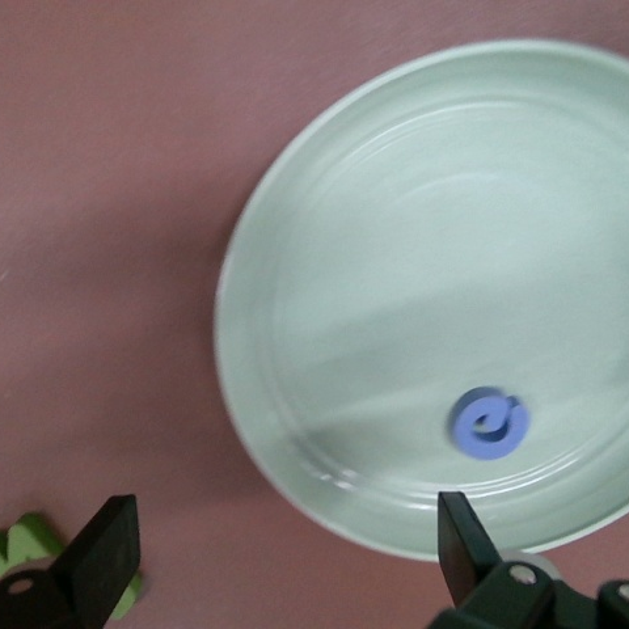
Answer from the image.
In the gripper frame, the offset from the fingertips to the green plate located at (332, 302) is 1.5 cm to the right, 6.1 cm up and 4.3 cm forward.
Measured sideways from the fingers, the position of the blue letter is 8.1 cm to the right.
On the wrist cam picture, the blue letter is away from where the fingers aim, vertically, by 1.0 cm up.
